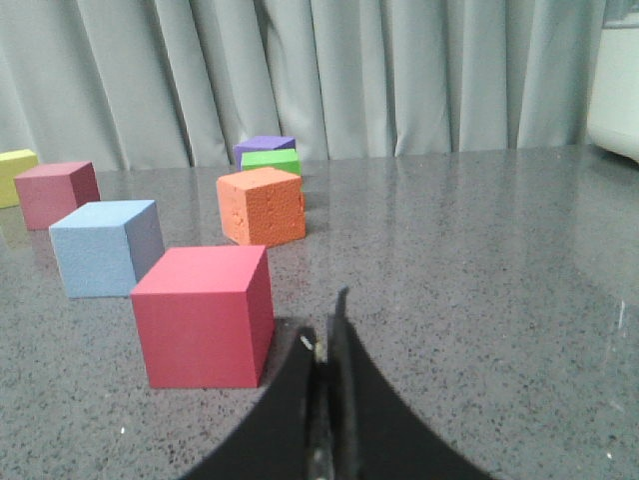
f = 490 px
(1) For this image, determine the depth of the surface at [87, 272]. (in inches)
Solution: Approx. 15.1 inches
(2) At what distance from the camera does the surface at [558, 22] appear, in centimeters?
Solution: Approx. 69.5 centimeters
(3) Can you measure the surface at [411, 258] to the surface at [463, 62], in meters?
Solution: Approx. 0.424 meters
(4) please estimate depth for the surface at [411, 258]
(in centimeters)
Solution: Approx. 41.6 centimeters
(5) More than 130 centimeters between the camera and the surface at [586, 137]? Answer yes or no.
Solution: No
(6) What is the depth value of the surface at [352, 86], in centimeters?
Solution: Approx. 74.8 centimeters
